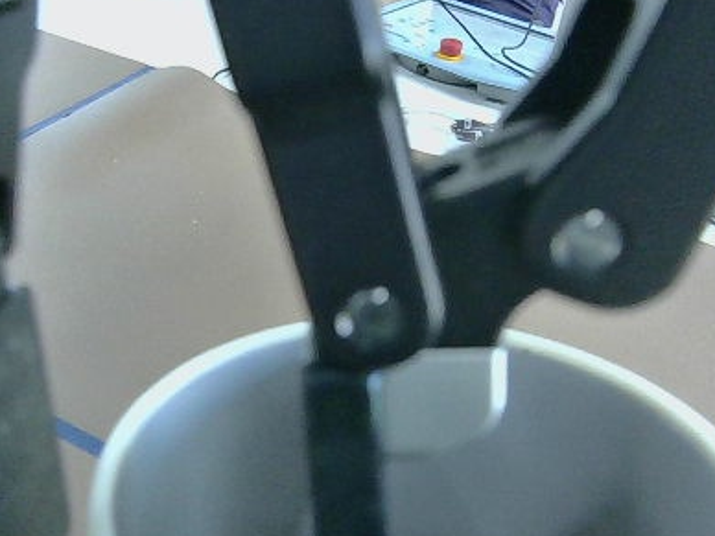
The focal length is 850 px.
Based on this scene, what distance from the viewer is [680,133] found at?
0.072 meters

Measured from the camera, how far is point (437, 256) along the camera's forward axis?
82 mm

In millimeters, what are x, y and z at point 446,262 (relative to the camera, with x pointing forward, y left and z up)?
(83, -9, 1)

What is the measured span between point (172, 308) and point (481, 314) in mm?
453

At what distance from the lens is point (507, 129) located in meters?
0.089

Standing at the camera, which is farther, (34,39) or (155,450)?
(155,450)

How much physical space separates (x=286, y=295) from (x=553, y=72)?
1.513 ft

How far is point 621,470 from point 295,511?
5.4 cm

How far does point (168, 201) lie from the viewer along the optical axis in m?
0.615

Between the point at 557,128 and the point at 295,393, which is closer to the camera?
the point at 557,128

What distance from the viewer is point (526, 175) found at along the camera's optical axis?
0.255ft

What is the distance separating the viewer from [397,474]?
153 millimetres

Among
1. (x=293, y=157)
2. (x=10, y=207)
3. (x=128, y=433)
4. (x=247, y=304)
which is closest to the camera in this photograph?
(x=293, y=157)

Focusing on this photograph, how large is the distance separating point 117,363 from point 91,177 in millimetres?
207

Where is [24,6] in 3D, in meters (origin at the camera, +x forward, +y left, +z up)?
(0.089, 0.036, 0.028)

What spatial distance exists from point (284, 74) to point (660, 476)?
0.305 ft

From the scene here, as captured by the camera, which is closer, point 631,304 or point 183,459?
point 631,304

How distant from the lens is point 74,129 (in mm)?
683

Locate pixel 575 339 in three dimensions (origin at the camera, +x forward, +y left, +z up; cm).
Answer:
(54.9, -13.6, -4.5)

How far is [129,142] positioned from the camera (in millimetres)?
677

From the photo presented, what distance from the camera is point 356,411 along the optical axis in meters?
0.085

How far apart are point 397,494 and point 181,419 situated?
0.044 m

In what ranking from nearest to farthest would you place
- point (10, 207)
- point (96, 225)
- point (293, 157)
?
point (293, 157) → point (10, 207) → point (96, 225)
